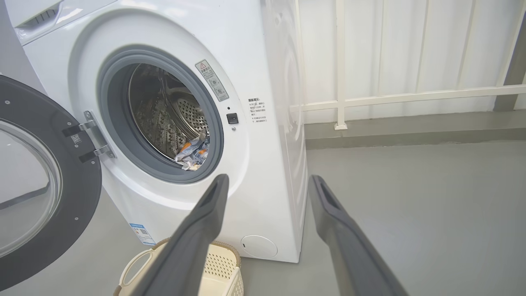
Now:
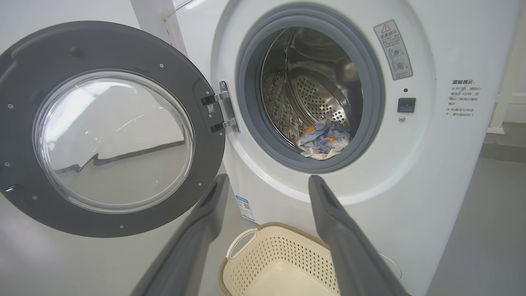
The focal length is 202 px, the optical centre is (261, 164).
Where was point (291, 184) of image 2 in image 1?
[179, 197]
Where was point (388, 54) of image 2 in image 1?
[210, 83]
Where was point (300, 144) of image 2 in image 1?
[177, 160]
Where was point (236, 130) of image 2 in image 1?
[113, 157]
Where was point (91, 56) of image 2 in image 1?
out of view
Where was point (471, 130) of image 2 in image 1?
[270, 130]
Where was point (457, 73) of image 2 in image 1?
[249, 94]
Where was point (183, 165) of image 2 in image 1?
[50, 201]
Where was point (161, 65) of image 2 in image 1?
[7, 101]
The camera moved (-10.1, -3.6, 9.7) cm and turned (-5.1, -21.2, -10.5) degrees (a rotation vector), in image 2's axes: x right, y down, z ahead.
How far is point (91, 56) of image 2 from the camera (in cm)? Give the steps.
Match in image 1: out of view, so can't triangulate
Estimated depth ≈ 34.8 cm
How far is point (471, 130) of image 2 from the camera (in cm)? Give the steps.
Match in image 1: (270, 130)
Lens distortion: too large to triangulate
Estimated depth ≈ 24.1 cm
